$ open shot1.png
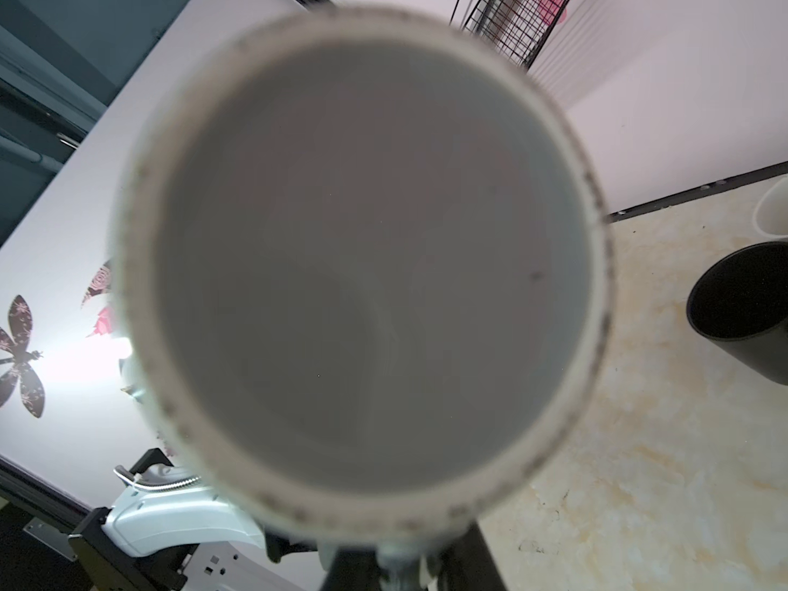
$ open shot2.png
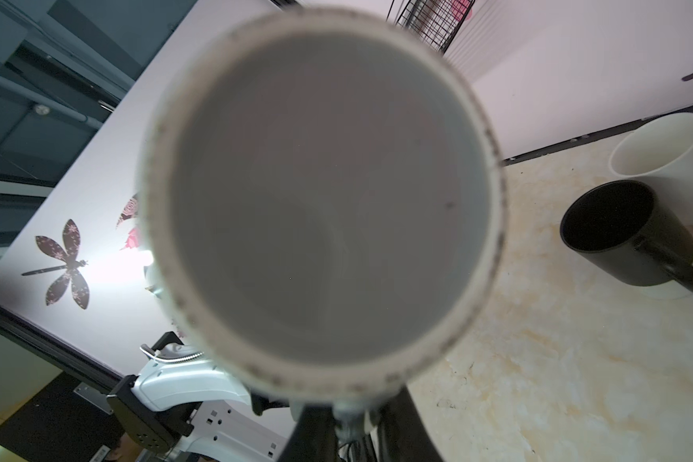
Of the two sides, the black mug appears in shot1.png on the right.
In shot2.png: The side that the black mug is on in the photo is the right.
